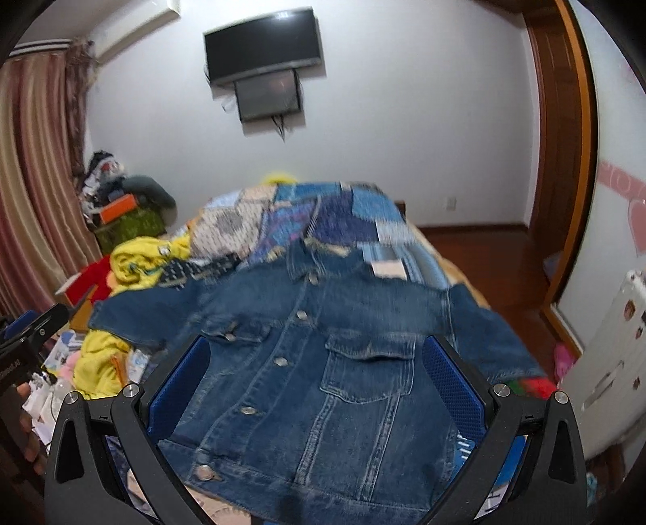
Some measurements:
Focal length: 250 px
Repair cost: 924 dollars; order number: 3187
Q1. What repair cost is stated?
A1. 924 dollars

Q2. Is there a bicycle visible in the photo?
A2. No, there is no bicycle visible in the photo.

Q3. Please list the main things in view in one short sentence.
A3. The view includes a denim garment, a patchwork cover, yellow cloth, a wall-mounted screen, striped curtains, a doorway and two gripper jaws with blue pads.

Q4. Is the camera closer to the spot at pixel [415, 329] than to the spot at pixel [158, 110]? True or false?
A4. True

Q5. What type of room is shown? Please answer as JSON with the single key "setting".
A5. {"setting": "bedroom"}

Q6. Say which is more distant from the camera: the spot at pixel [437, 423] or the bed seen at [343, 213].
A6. The bed seen at [343, 213]

